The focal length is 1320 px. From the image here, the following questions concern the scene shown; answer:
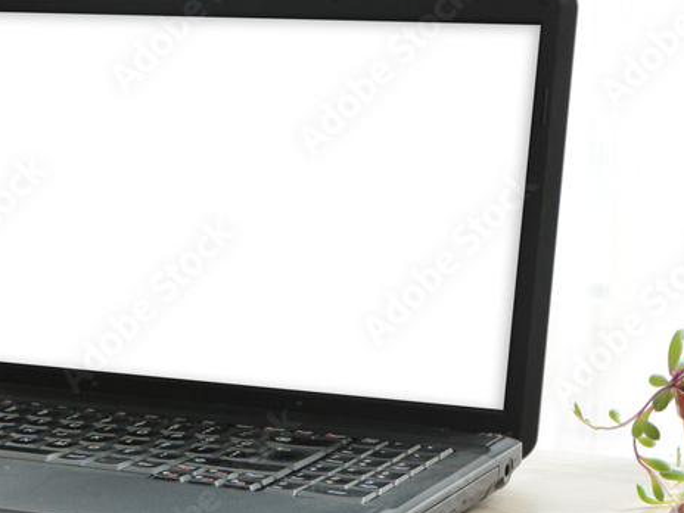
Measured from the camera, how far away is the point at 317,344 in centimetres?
96

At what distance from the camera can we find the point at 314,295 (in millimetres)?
964

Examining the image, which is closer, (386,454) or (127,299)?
(386,454)

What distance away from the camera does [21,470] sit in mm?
809

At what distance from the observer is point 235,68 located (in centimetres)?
101

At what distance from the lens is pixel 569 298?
1715 mm

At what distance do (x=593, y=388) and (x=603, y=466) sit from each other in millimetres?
707

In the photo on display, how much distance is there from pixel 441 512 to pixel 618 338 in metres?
0.95

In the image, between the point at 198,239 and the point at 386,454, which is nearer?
the point at 386,454

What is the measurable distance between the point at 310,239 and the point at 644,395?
86 centimetres

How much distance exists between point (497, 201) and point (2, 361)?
0.41 m

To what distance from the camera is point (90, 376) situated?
101 centimetres

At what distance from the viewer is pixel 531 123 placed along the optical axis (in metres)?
0.93

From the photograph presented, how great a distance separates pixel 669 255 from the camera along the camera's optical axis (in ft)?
5.43

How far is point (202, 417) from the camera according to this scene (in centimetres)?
94

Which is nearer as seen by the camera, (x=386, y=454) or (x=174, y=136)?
(x=386, y=454)

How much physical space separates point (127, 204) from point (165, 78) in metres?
0.10

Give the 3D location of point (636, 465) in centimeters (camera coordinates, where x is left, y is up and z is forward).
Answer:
(-23, -16, 102)

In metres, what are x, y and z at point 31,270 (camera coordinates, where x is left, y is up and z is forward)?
(0.25, -0.01, 1.04)

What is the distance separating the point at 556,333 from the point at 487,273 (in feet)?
2.72

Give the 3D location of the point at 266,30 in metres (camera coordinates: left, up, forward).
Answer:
(0.06, 0.17, 1.00)
